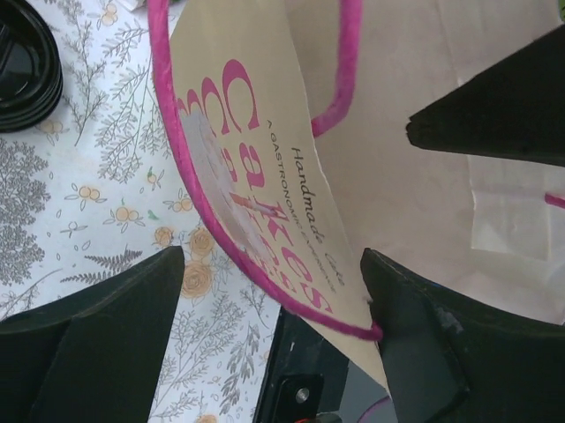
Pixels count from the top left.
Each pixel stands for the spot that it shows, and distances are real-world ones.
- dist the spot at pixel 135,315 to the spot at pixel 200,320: 286 mm
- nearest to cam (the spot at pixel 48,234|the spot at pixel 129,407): the spot at pixel 129,407
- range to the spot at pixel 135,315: 101 mm
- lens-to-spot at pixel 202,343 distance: 376 mm
